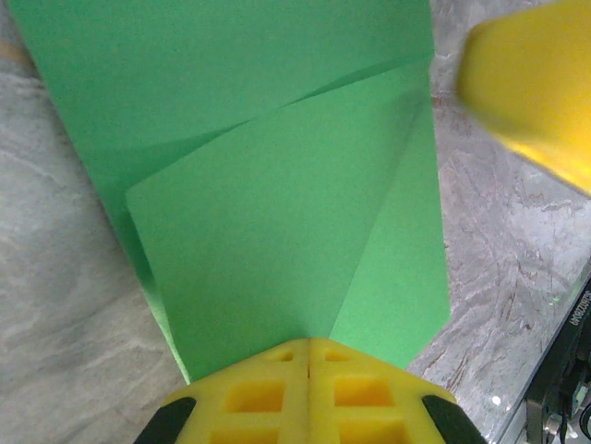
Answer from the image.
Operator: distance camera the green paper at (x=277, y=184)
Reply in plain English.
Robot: The depth is 0.079 meters.
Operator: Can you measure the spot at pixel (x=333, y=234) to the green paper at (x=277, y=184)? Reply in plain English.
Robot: Approximately 0.022 meters.
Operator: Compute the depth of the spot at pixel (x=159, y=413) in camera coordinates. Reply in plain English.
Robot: Around 0.059 meters.
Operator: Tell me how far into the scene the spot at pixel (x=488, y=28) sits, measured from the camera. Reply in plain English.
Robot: That's 0.068 meters.
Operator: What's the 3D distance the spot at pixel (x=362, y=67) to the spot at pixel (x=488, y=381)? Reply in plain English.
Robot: 0.178 meters
